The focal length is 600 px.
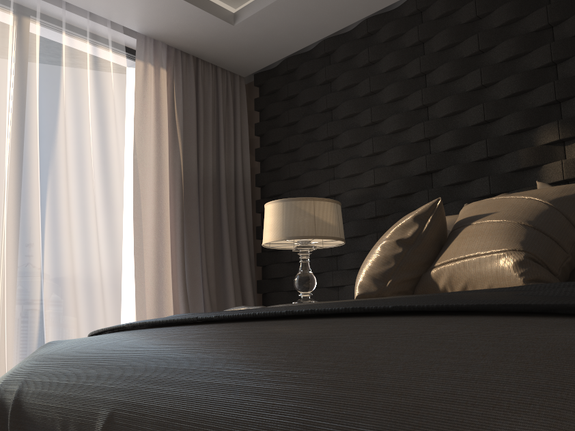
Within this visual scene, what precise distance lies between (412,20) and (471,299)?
2982mm

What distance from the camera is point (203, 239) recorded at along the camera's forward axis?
4.21 meters

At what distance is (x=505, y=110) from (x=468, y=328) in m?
2.49

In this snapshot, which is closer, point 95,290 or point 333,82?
point 95,290

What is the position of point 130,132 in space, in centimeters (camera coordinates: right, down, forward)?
(-99, -53, 401)

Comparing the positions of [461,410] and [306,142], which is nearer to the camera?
[461,410]

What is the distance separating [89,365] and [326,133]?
2.88 meters

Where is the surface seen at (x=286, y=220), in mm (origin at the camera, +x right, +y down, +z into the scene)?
(-3, 27, 3207)

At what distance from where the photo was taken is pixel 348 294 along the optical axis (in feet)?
12.3

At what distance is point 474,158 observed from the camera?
10.3 feet

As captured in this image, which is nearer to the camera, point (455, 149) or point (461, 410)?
point (461, 410)

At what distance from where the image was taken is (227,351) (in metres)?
1.06

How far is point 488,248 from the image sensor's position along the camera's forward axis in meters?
1.83

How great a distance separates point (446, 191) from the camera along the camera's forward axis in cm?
325

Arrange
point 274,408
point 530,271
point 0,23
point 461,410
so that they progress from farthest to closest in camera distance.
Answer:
point 0,23
point 530,271
point 274,408
point 461,410

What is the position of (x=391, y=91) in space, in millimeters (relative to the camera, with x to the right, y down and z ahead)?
(632, -754, 3606)

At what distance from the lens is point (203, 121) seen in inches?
173

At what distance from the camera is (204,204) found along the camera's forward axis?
434cm

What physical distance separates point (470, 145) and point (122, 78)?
2.26 metres

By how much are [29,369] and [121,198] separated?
7.66 feet

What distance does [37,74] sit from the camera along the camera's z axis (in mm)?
3551

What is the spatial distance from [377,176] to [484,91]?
83 cm

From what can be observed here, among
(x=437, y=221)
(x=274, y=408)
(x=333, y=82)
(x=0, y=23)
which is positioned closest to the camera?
(x=274, y=408)
